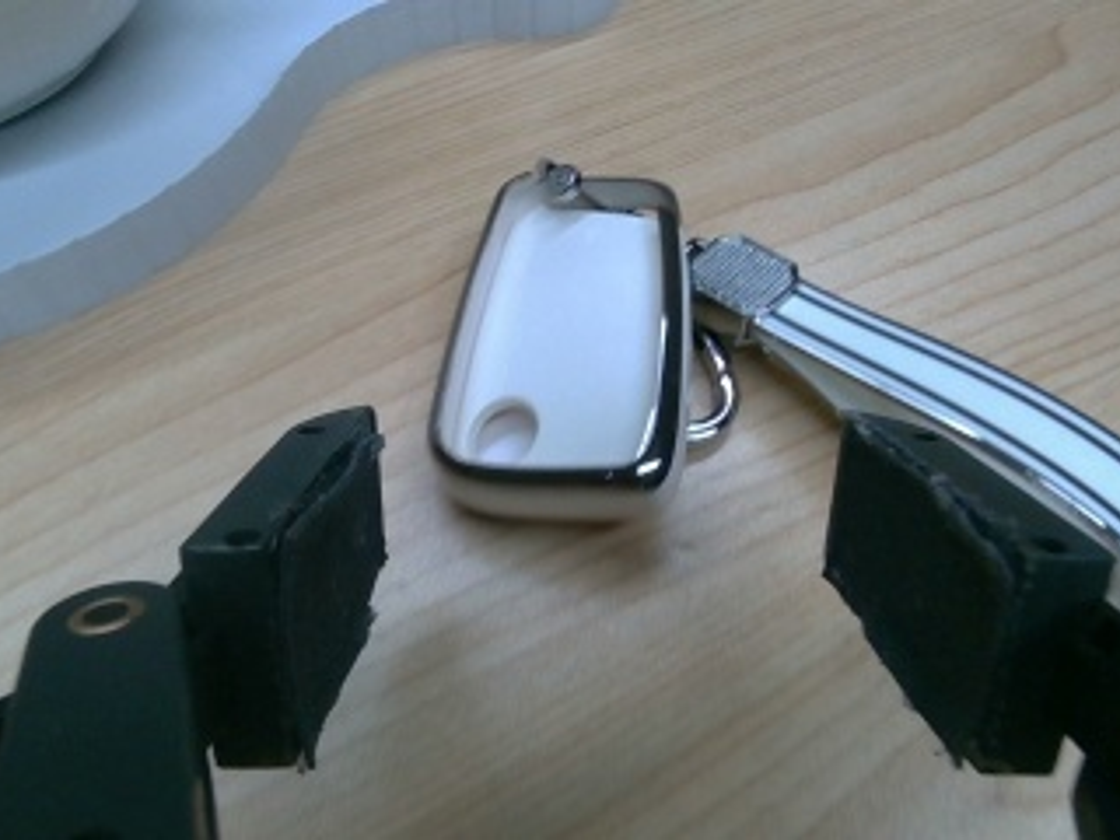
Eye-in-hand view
Measured side to side, is the white chrome-rimmed fob at (558, 428) larger than 4 centimetres? Yes.
Guess how far the white chrome-rimmed fob at (558, 428) is from the lens. 12.0 centimetres.
